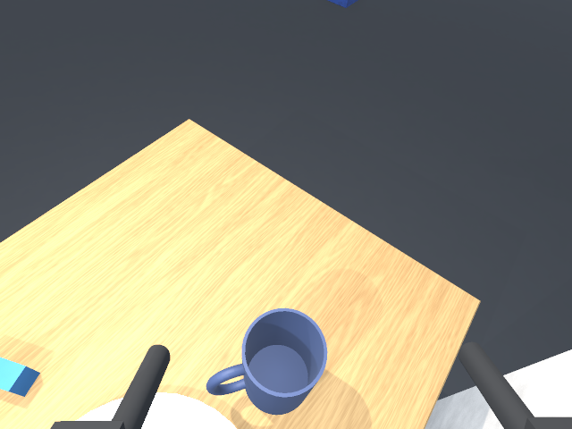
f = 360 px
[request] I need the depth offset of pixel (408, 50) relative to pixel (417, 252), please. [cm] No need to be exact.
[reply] 92 centimetres
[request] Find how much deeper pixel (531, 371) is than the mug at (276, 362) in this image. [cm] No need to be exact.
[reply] 10 centimetres
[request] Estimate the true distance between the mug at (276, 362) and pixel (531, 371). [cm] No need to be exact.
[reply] 38 centimetres
